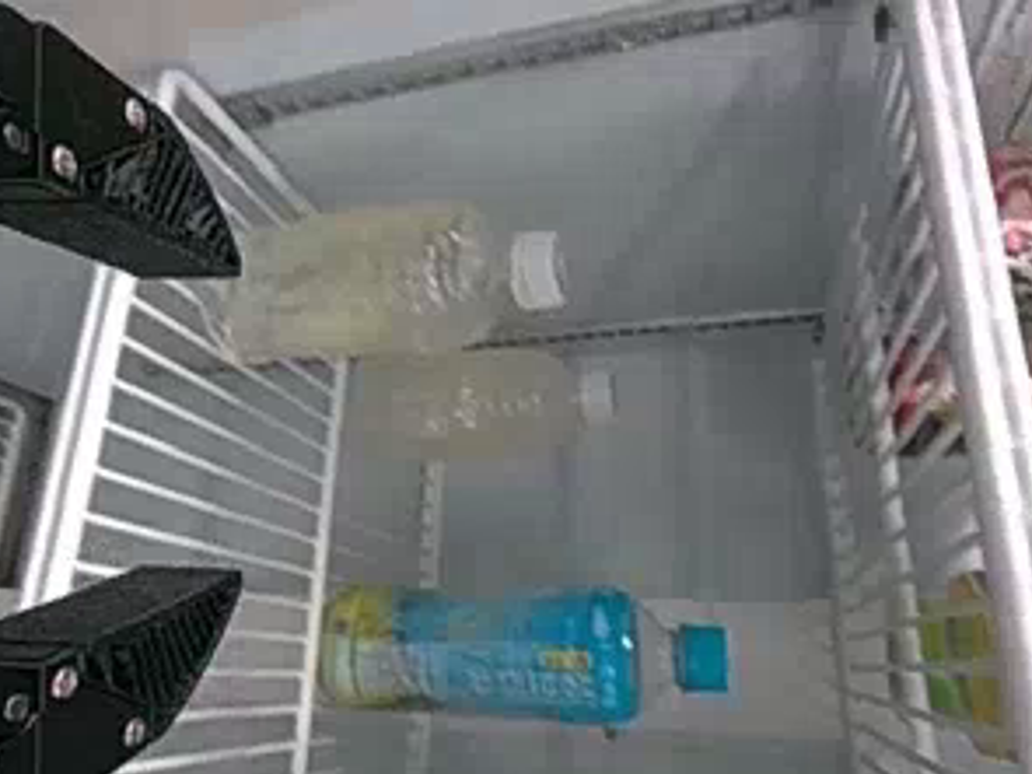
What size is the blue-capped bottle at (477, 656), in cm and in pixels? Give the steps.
True size ~ 20.0 cm
Endpoints: (323, 654), (729, 660)
Size in pixels = sqrt((729 - 323)**2 + (660 - 654)**2) = 406 px
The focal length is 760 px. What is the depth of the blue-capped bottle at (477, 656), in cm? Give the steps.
Distance = focal length * true size / size in pixels = 760 * 20.0 / 406 = 37.4 cm
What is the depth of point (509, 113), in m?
0.344
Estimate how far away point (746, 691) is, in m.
0.480
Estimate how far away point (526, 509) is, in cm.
56.8
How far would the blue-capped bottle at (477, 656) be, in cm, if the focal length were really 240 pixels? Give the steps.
Distance = focal length * true size / size in pixels = 240 * 20.0 / 406 = 11.8 cm
